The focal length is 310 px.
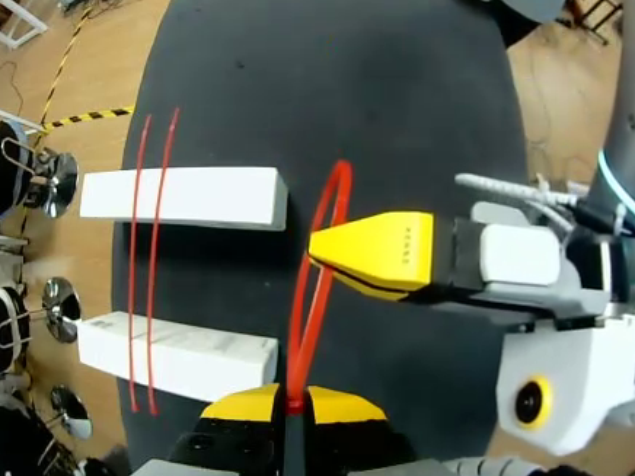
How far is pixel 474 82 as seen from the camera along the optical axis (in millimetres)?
444

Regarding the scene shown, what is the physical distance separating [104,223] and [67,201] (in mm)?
329

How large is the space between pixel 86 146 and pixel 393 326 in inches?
67.95

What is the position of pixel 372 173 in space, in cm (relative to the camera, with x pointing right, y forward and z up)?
(8.0, 43.8, 9.3)

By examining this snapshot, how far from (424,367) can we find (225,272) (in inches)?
13.12

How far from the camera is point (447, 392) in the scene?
1.369ft

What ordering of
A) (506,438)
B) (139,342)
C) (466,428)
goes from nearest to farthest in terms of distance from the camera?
(139,342) → (466,428) → (506,438)

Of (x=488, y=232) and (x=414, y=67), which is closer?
(x=488, y=232)

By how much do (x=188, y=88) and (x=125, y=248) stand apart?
0.292 m

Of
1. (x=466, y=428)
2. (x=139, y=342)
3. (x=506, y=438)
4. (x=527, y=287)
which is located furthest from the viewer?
(x=506, y=438)

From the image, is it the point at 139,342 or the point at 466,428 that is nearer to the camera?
the point at 139,342

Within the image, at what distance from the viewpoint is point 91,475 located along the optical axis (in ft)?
2.997

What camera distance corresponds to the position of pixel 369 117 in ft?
1.454

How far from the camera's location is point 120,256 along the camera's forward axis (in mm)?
439

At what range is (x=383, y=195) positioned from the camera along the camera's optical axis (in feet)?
1.432

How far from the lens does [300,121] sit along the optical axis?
1.460ft

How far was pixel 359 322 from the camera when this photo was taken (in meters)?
0.427

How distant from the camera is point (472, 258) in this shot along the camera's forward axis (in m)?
0.104

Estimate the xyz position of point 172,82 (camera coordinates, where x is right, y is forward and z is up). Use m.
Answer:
(-0.251, 0.454, 0.281)

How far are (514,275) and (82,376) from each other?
1.931 metres

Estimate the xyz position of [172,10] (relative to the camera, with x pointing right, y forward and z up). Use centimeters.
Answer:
(-29.2, 46.5, 48.6)

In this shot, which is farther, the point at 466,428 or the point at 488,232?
the point at 466,428

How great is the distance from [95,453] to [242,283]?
195.2 centimetres
